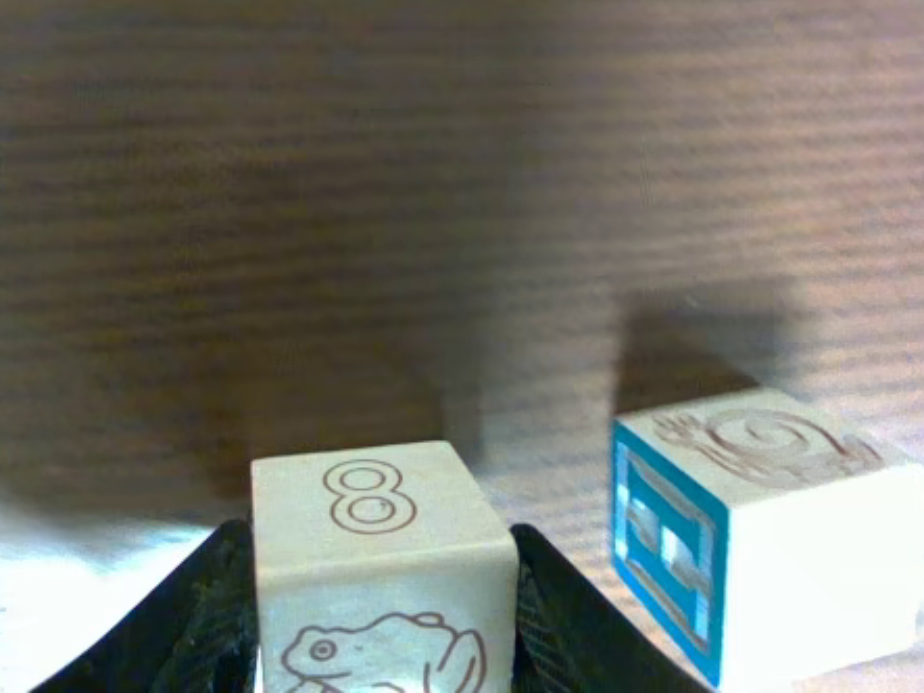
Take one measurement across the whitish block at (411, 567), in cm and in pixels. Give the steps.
True span: about 3.0 cm
Opposite edges: (255, 567), (516, 567)
Span in the image = 516 - 255 = 261 px
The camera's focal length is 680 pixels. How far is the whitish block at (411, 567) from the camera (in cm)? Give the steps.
Distance = focal length * true span / span in the image = 680 * 3.0 / 261 = 7.8 cm
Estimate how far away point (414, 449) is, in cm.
10.1
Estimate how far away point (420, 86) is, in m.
0.091
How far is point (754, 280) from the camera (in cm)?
11.0
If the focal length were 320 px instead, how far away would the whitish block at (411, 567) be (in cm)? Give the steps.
Distance = focal length * true span / span in the image = 320 * 3.0 / 261 = 3.7 cm
